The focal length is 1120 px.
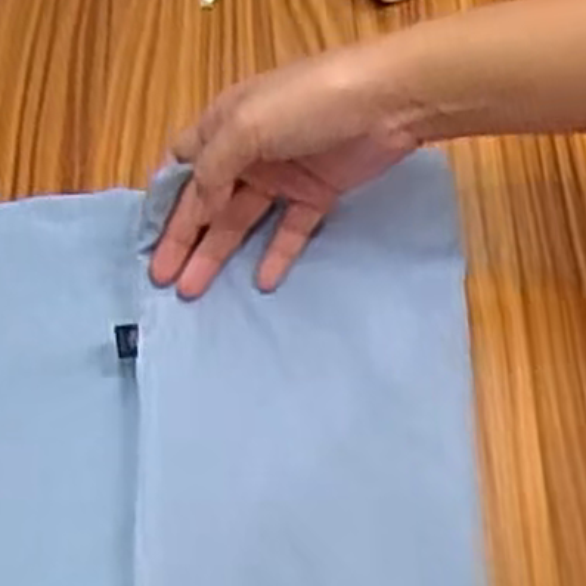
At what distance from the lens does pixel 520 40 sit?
0.431 metres

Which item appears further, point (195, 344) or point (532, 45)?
point (195, 344)

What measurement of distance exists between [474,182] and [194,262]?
147mm

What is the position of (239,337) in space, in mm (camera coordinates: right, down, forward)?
(-24, 19, 516)

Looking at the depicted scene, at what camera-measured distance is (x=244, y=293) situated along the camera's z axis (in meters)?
0.525

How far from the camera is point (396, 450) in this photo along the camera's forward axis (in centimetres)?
49.7

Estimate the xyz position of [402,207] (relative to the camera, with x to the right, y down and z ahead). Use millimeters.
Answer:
(54, -42, 546)

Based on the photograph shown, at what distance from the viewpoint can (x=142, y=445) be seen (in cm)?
48.6

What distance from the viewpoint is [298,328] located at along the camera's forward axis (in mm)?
522

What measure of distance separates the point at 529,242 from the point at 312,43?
183 mm

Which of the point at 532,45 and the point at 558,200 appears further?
the point at 558,200

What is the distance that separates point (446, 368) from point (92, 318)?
0.543ft

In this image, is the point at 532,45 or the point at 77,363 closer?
the point at 532,45

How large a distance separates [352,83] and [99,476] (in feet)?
0.668

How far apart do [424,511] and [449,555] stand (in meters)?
0.020

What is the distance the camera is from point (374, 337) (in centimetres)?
52.4

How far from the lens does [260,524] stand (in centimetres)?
47.7

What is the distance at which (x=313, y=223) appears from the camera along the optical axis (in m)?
0.518

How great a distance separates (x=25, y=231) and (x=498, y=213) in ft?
0.767

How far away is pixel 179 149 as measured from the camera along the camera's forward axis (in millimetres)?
505

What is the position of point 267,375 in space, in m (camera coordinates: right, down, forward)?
(-0.011, 0.036, 0.509)
